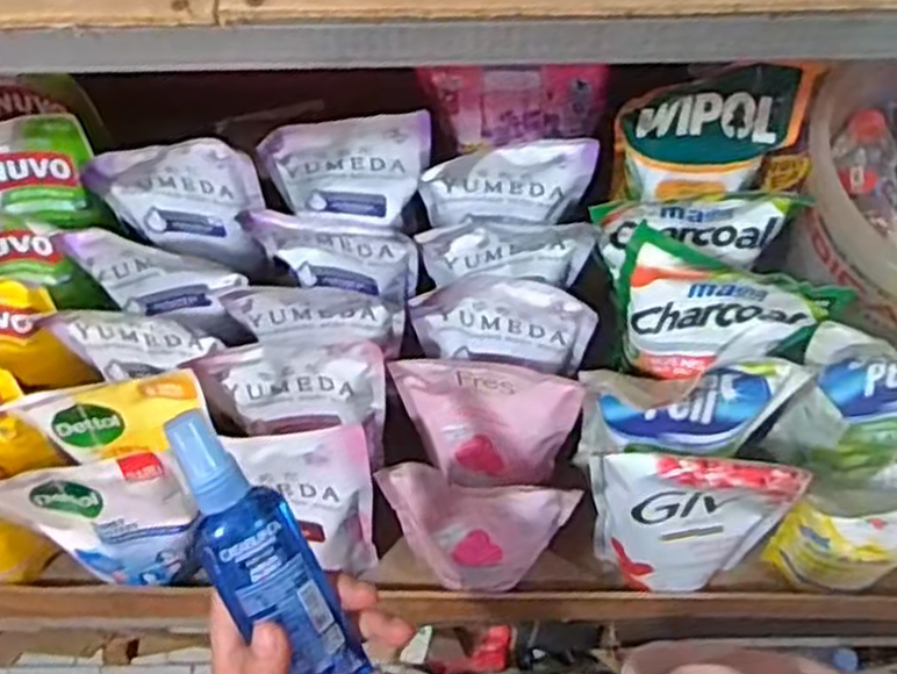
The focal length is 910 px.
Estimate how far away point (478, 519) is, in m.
0.617
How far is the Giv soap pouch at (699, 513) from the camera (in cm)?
64.4
